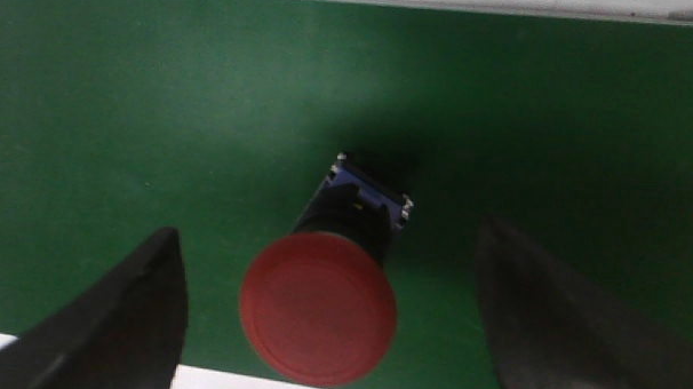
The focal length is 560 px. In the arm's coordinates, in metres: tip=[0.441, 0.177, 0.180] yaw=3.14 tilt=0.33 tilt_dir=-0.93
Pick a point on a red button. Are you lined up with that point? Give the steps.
Red button: at (317, 302)
Spot straight below the gripper: (347, 249)
Gap right in the picture ~ -0.006 m
Gap up in the picture ~ -0.011 m
Picture right, in the arm's axes = (cos(yaw), sin(yaw)) = (cos(3.14), sin(3.14)) = (-1.000, 0.002)
Picture up, in the arm's axes = (-sin(yaw), cos(yaw)) = (-0.002, -1.000)
Move = gap right * picture right + gap up * picture up = -0.006 * (-1.000, 0.002) + (-0.011) * (-0.002, -1.000) = (0.006, 0.011) m
New position = tip + move = (0.441, 0.177) + (0.006, 0.011) = (0.447, 0.188) m
Distance to move = sqrt(0.006**2 + 0.011**2) = 0.013 m
Lined up (within 0.02 m)? 0.013 < 0.02, so yes
